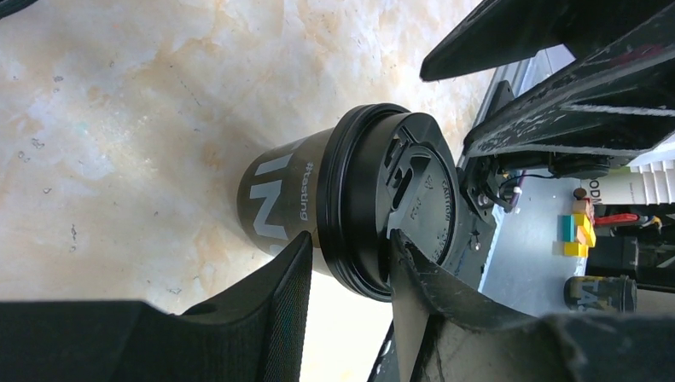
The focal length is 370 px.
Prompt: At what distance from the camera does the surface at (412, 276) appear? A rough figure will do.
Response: 9 centimeters.

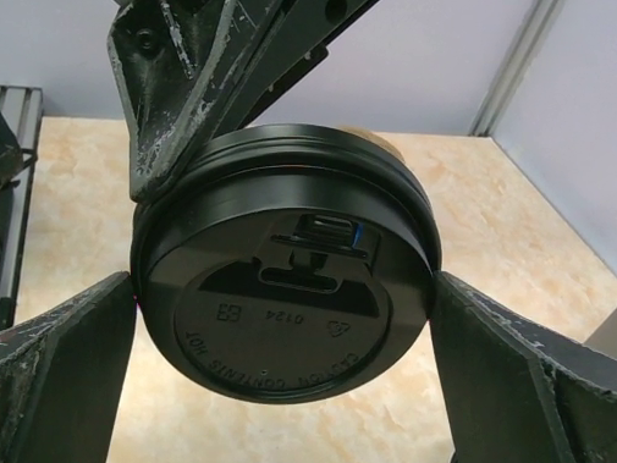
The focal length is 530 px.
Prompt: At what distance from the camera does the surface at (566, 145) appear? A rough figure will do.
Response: 80 centimeters.

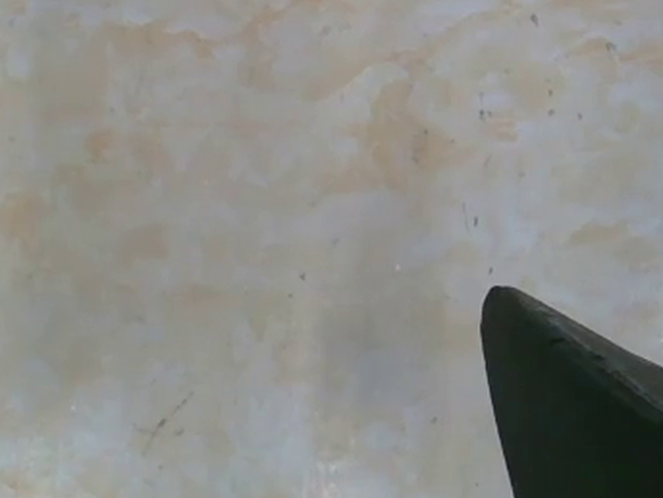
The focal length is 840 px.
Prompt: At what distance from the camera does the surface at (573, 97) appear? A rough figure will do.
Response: 32 centimeters.

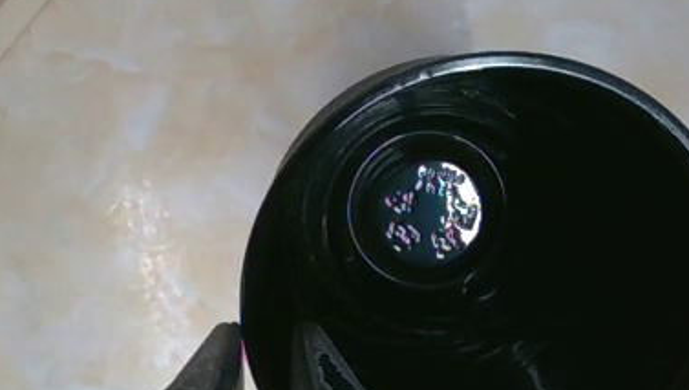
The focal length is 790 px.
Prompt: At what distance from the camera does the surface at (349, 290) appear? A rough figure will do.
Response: 21 centimeters.

